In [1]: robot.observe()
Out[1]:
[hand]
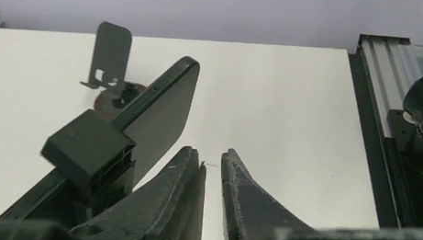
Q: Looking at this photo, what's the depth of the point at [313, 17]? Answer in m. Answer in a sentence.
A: The point at [313, 17] sits about 0.744 m away.
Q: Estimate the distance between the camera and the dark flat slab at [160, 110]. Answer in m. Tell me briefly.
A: Maybe 0.190 m.
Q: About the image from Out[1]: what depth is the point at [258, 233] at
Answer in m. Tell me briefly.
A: Approximately 0.072 m.
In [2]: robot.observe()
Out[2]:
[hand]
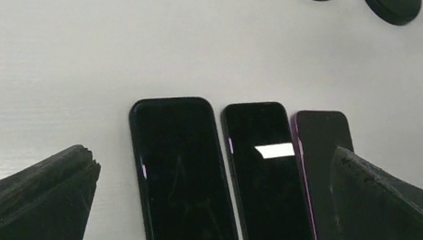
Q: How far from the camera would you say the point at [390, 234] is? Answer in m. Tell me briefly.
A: 0.093 m or so.
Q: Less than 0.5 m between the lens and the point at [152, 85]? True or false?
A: True
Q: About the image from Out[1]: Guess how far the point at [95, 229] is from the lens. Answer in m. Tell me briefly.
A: About 0.075 m from the camera.
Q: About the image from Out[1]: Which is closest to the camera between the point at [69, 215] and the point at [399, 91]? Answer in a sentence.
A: The point at [69, 215] is the nearer one.
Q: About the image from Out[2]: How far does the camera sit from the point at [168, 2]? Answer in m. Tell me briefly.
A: About 0.388 m from the camera.
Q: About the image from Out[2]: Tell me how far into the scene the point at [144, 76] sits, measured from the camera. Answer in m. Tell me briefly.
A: 0.353 m or so.
